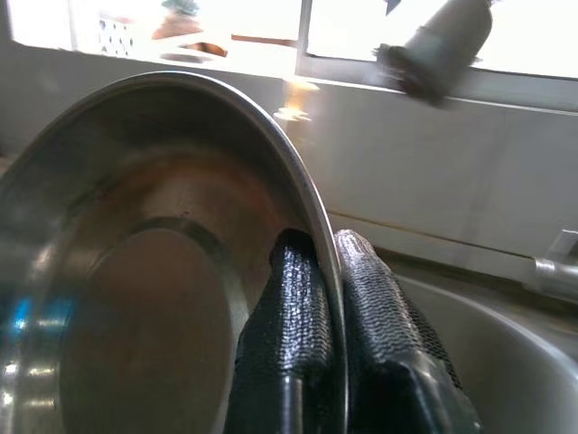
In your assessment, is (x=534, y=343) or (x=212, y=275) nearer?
(x=212, y=275)

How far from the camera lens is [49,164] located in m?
0.154

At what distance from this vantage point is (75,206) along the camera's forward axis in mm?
168

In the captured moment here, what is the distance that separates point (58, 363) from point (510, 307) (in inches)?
16.36

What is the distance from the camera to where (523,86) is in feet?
1.414

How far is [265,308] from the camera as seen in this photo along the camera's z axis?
6.7 centimetres

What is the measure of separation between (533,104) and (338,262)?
465mm

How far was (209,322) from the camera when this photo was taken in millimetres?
132

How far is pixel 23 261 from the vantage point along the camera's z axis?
165mm

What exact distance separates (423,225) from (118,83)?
0.404 meters

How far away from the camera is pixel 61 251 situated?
0.561 feet

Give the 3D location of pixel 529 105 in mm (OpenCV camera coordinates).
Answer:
(280, -126, 426)

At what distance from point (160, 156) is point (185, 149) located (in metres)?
0.015

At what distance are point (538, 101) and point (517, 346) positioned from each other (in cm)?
27.8

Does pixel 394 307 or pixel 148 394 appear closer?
pixel 394 307

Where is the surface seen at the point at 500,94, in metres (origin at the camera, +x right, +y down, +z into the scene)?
(0.251, -0.142, 0.435)

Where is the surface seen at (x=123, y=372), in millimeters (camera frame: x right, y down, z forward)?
(-67, 63, 145)

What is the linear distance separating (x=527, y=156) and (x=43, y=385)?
0.453 meters

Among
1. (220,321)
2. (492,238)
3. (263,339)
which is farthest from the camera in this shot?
(492,238)

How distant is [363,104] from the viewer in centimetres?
43.1

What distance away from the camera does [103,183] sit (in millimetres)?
165

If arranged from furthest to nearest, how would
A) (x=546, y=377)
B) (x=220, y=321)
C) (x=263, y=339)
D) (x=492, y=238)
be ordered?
(x=492, y=238)
(x=546, y=377)
(x=220, y=321)
(x=263, y=339)

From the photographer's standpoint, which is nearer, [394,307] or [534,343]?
[394,307]
